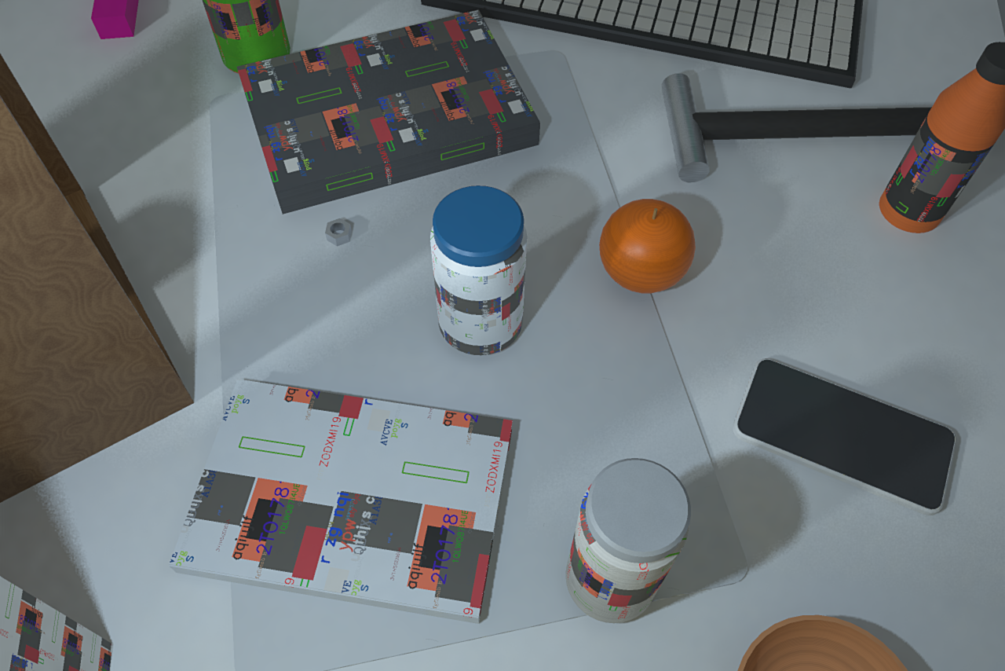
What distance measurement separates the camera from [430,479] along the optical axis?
1.967ft

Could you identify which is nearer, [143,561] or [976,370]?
[143,561]

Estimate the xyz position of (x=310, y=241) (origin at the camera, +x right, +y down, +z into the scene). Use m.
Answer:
(-0.161, -0.079, 0.727)

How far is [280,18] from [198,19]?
0.411 ft

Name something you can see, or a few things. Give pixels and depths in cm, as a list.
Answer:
- phone [847,436]: 63.1 cm
- jar [626,539]: 45.3 cm

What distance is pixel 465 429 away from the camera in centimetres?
62.0

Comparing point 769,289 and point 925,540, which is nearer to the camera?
point 925,540

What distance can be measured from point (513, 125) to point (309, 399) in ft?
1.000

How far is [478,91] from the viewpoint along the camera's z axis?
2.572ft

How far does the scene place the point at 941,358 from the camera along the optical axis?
67.6 centimetres

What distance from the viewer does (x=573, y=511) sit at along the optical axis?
0.605m

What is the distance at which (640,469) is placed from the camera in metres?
0.473

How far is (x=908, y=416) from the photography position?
2.100ft

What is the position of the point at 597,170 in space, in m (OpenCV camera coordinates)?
(0.085, -0.146, 0.772)

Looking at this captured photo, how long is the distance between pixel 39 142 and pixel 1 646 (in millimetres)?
425

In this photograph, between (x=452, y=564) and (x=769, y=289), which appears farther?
(x=769, y=289)

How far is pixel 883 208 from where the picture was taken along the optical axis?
0.748 meters

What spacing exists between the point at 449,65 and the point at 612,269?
0.272 meters
